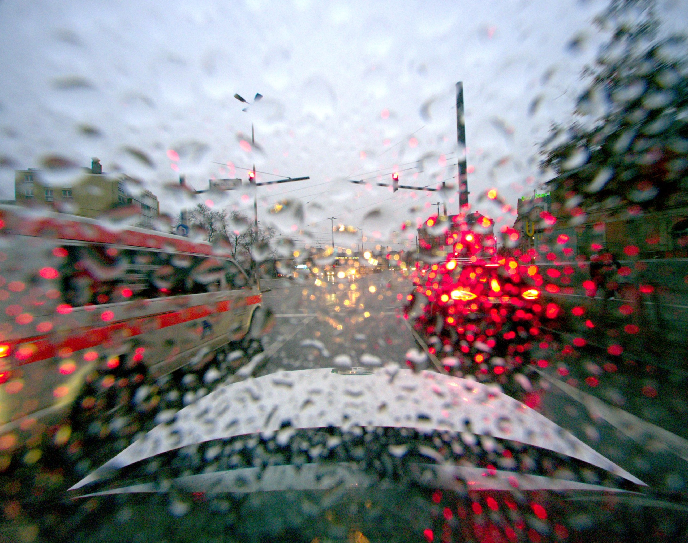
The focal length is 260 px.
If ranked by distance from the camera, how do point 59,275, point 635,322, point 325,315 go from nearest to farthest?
point 59,275 → point 635,322 → point 325,315

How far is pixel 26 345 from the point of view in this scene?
1918 mm

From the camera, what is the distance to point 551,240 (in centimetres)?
2303

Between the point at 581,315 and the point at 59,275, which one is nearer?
the point at 59,275

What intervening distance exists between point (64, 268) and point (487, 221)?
550 inches

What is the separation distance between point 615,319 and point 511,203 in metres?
7.54

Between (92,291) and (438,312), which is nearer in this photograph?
(92,291)

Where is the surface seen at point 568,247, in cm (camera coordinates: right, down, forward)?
(1865, -187, 2185)

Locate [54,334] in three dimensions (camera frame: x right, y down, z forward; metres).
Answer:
(-2.36, 0.51, 2.06)

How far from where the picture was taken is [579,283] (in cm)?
1471

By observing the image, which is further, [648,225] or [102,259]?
[648,225]

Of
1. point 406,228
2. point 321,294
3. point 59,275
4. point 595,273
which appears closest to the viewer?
point 59,275

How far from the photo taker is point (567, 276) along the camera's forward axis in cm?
1524

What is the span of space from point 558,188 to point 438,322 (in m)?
3.91

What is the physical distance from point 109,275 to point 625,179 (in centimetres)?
763

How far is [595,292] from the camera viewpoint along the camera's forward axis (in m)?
10.0

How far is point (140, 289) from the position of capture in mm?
2693

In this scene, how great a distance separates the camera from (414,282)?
8.01 meters

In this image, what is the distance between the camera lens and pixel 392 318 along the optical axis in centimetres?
821

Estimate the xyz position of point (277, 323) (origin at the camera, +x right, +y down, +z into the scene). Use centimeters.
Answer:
(-211, 155, 757)

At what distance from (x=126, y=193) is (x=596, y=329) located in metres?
8.22

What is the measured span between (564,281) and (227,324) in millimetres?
18523

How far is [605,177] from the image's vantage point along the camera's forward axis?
438cm
